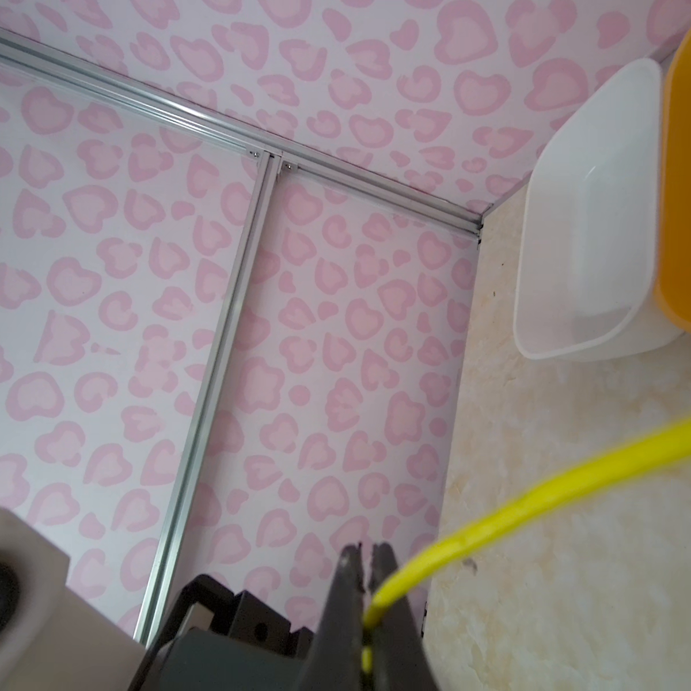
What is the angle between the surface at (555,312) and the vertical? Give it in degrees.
10
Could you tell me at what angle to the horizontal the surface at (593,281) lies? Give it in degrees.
3
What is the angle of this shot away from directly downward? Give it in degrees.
80
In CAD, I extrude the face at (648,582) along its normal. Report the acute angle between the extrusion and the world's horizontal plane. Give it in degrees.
90
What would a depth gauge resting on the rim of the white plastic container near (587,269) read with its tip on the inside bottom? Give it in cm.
6.8
